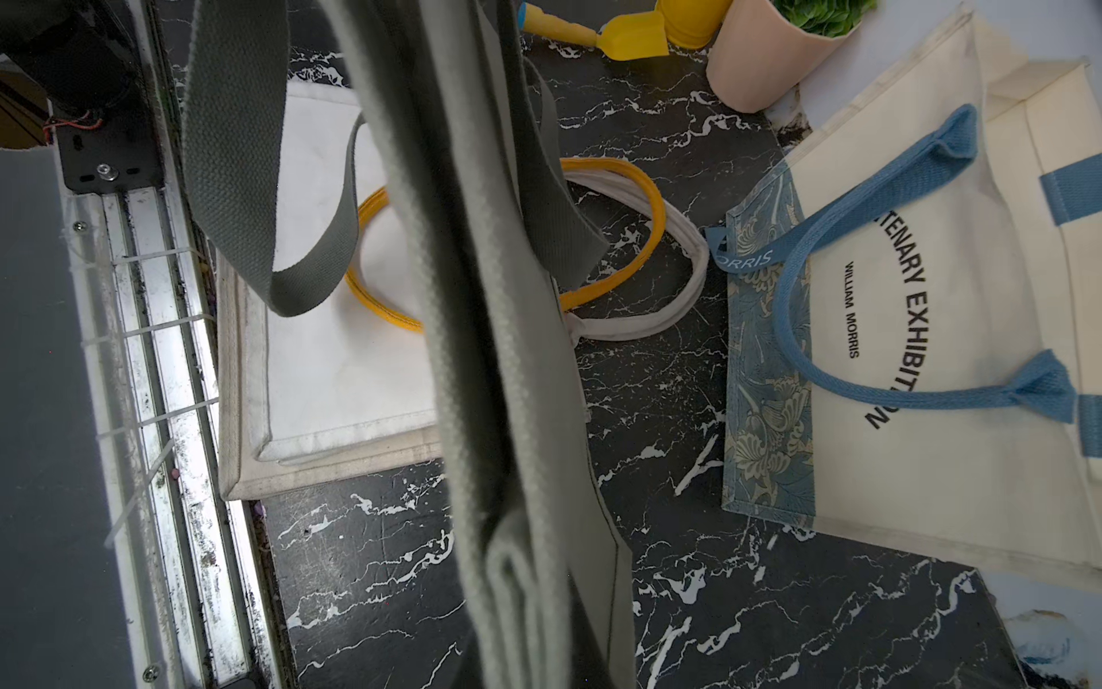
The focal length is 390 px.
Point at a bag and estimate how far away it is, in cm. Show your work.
Pixel: (939, 300)
Edges: (905, 58), (905, 549)
Apparent size = 549 - 58 = 491 px
Actual size ≈ 33.8 cm
Depth = focal length · actual size / apparent size = 390 · 33.8 / 491 = 26.8 cm
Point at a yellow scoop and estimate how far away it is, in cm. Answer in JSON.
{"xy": [633, 37], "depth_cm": 50.1}
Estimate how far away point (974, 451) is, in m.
0.23
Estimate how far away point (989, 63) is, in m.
0.26
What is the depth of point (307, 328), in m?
0.33
